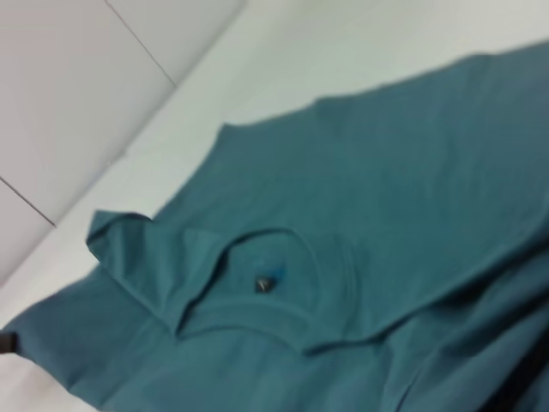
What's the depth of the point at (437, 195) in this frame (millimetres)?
Depth: 382 mm.
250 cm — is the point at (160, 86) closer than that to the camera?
yes
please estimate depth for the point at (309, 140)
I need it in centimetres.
Looks like 57.7 cm.
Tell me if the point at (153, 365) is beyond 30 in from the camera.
no
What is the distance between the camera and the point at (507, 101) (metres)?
The camera is 0.418 m from the point at (507, 101).
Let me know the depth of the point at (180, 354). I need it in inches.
The point at (180, 354) sits about 17.1 in away.
